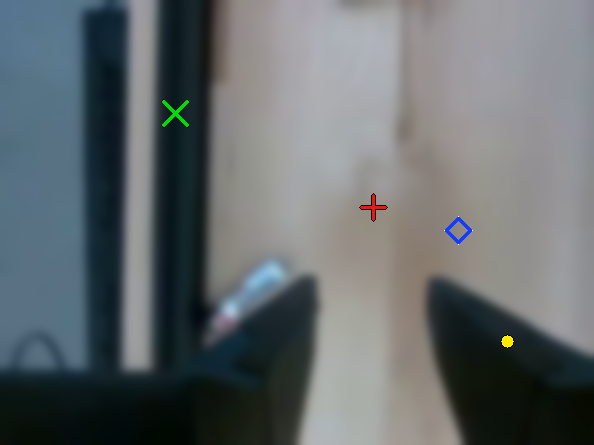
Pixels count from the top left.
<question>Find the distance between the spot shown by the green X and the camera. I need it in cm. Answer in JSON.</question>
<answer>{"value_cm": 21}</answer>
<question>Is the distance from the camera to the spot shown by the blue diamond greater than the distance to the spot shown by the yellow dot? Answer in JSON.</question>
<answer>{"value": true}</answer>
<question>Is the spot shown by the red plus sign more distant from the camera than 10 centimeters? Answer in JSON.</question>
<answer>{"value": true}</answer>
